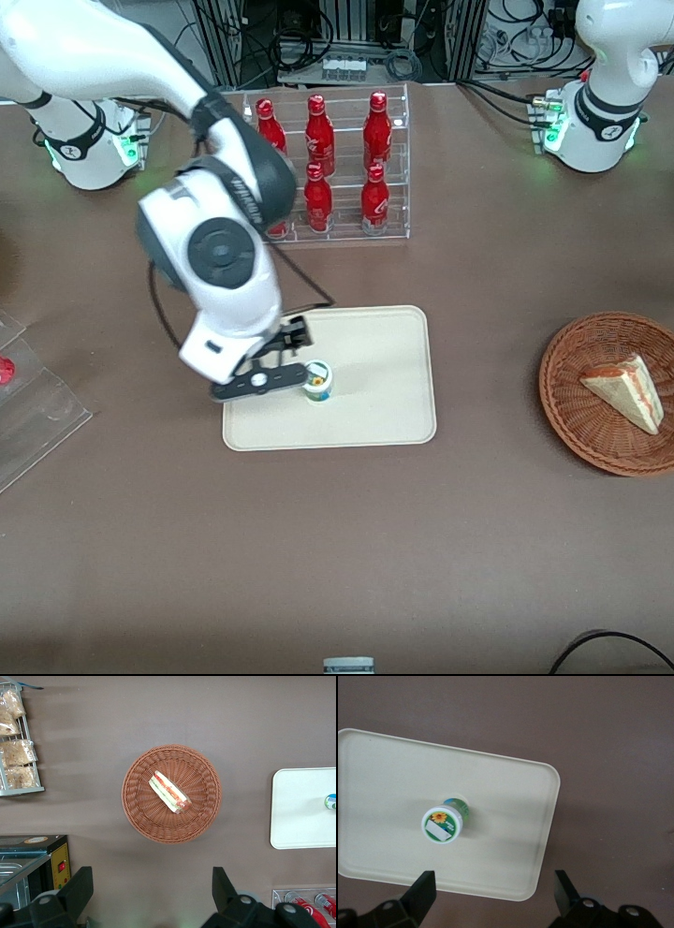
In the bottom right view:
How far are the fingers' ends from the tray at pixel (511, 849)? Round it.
23 centimeters

